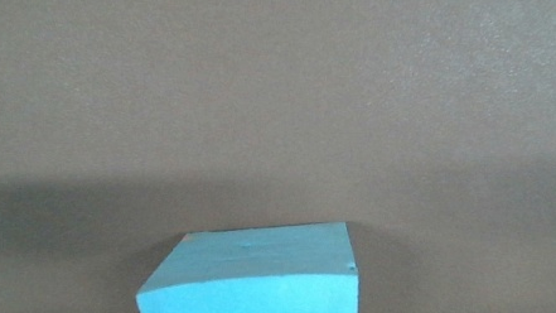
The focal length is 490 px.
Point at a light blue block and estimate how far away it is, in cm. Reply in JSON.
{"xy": [261, 301], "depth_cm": 12.9}
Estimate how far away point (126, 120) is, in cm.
19.5
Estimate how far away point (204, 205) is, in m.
0.198
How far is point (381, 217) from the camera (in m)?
0.195
